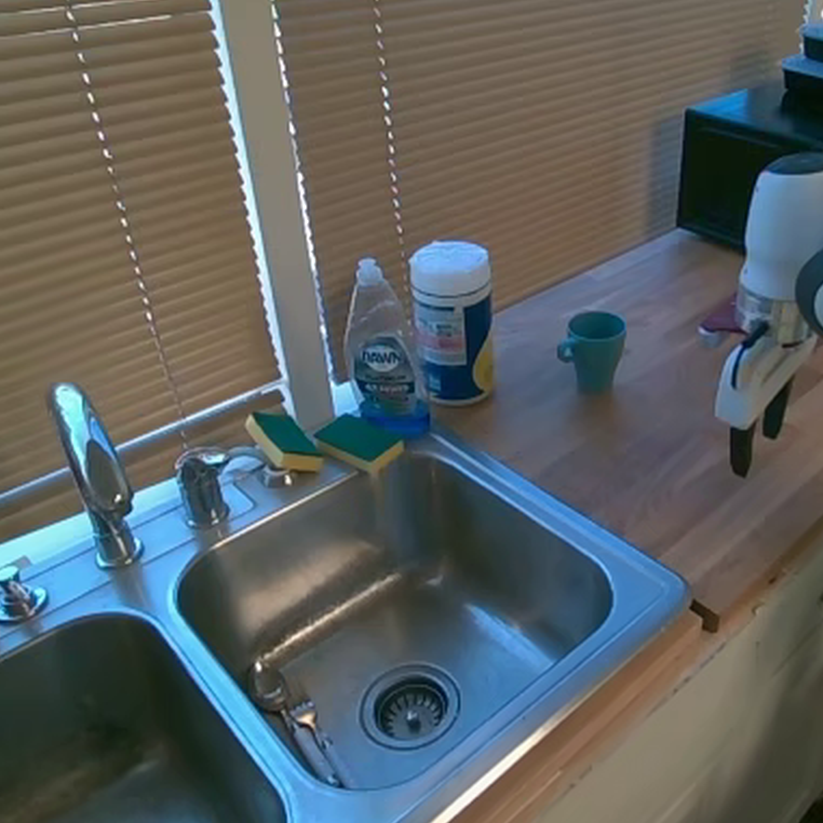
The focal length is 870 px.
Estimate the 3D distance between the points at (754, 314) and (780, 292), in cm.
3.7
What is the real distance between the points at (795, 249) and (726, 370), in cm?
13.4
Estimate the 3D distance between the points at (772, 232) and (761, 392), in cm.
16.6
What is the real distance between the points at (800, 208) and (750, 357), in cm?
15.1
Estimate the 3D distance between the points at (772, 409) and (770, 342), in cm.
15.7
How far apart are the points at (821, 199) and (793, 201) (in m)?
0.03
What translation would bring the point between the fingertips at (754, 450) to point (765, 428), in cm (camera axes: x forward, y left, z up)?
2.7, -2.0, 2.2
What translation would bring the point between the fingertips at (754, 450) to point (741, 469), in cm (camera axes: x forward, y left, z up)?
-3.8, 2.5, -1.7
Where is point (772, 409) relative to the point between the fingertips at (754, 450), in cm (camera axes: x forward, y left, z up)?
1.0, -2.3, 4.6
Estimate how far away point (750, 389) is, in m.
0.85
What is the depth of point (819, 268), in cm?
73.9
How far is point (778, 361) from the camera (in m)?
0.91
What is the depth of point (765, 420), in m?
1.02
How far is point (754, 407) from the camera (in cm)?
88.0
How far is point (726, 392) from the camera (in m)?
0.87
